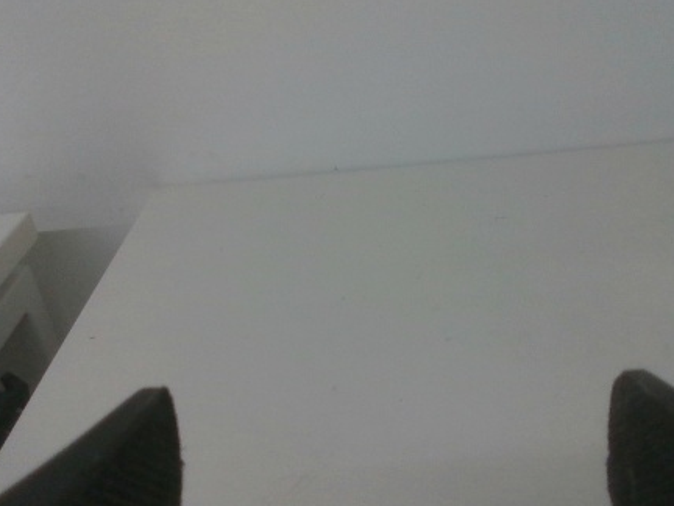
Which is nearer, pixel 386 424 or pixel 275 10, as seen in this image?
pixel 386 424

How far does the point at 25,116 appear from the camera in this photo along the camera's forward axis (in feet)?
2.08

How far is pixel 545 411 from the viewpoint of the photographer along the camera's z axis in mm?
346

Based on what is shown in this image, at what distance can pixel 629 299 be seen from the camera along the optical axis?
1.378 ft

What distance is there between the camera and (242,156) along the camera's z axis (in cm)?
64.0

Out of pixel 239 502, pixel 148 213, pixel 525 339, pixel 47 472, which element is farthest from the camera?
pixel 148 213

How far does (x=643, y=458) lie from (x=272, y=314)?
0.36 metres

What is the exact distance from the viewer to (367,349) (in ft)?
1.34

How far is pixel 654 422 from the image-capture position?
0.323ft

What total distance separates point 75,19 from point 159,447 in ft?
1.83

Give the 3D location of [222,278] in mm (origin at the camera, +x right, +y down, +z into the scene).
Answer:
(-81, 18, 504)

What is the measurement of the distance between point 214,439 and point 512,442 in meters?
0.15

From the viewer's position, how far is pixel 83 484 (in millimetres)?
88

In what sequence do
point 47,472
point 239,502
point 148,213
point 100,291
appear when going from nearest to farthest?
point 47,472 < point 239,502 < point 100,291 < point 148,213

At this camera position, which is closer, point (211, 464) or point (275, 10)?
point (211, 464)

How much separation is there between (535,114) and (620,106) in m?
0.07

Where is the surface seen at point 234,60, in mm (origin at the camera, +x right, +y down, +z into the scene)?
(-85, -162, 600)

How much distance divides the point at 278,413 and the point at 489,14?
1.230 ft

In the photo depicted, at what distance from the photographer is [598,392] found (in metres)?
0.35

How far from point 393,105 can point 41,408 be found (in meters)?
0.37

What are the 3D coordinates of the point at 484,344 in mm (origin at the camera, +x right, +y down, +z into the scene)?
(84, 52, 400)

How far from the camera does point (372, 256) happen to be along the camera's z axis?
507mm
